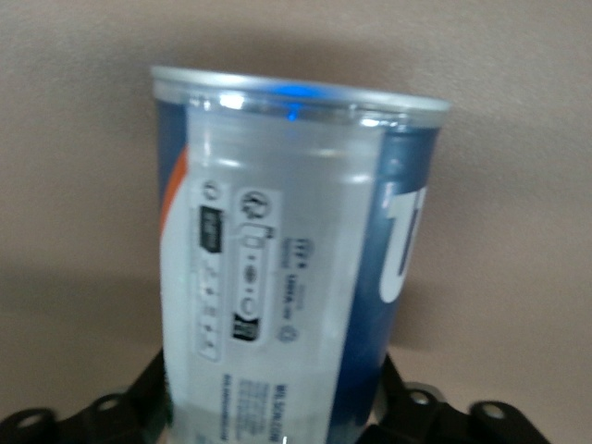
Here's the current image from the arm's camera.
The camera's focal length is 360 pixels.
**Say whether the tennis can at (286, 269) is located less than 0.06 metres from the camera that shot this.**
no

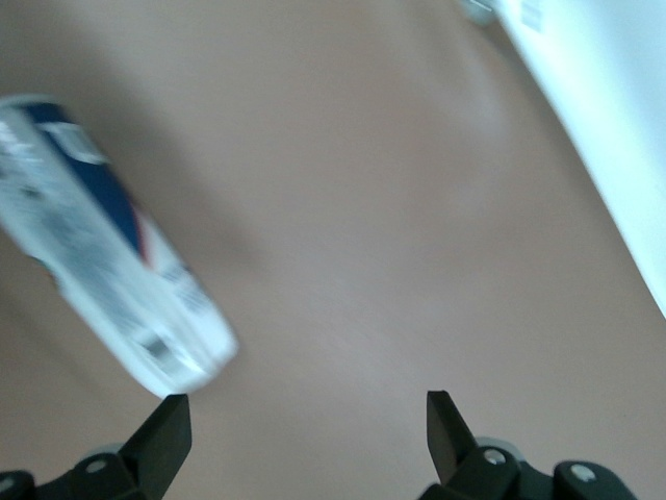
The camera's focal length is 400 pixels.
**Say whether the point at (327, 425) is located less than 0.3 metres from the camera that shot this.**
no

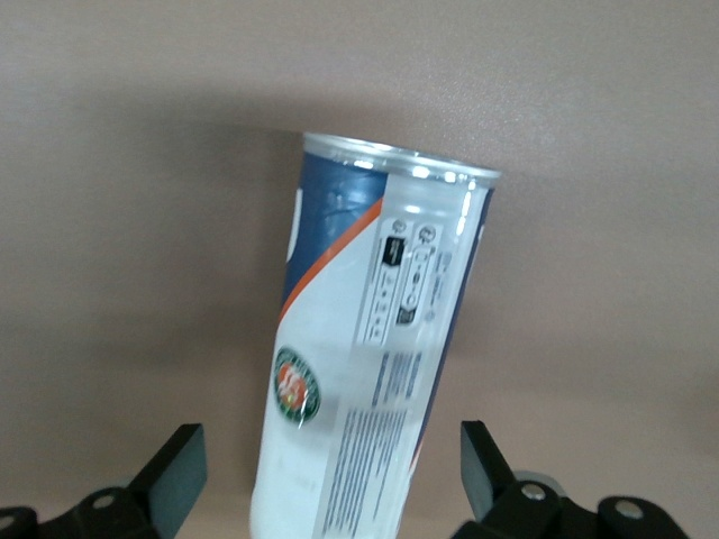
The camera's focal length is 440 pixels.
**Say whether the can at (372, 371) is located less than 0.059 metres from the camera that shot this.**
no

